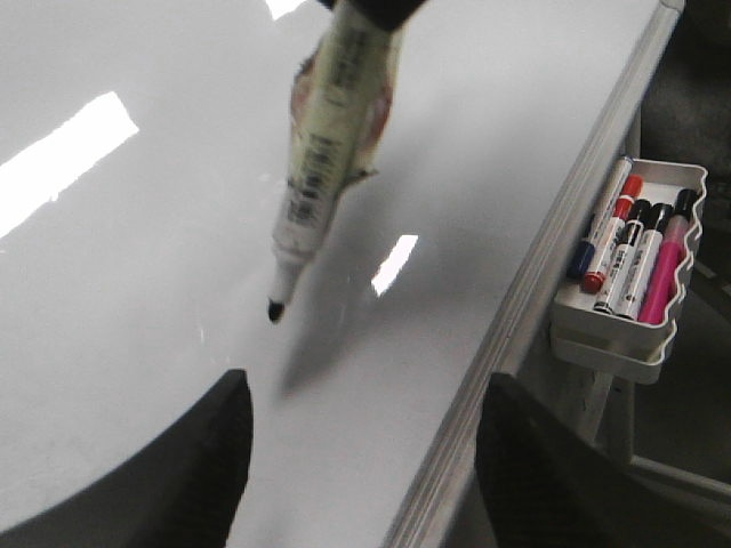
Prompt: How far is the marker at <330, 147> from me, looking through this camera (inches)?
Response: 6.2 inches

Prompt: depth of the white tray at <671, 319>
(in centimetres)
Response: 42.3 centimetres

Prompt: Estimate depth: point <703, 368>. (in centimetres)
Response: 109.9 centimetres

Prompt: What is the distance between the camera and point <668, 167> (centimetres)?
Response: 52.3 centimetres

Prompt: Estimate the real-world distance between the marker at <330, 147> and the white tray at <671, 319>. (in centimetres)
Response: 36.5 centimetres

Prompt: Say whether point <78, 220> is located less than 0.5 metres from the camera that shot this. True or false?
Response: true

